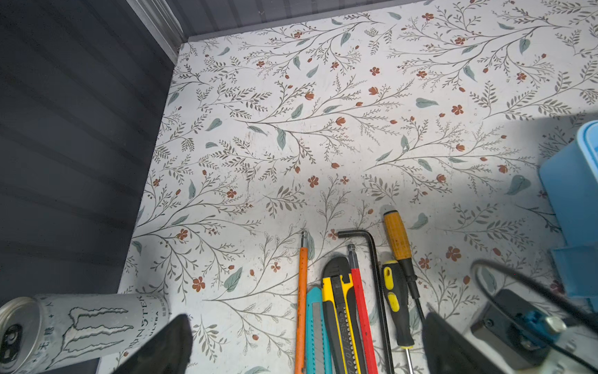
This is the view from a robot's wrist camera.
- more distant of the energy drink can at (62, 332) / the hex key at (376, 273): The hex key.
- the spot at (236, 125) depth (from camera): 413 mm.
- more distant: the spot at (35, 271) or the spot at (525, 48): The spot at (525, 48).
- range to the spot at (180, 85): 476 mm.
- the hex key at (376, 273) distance from the spot at (525, 48): 406 mm.
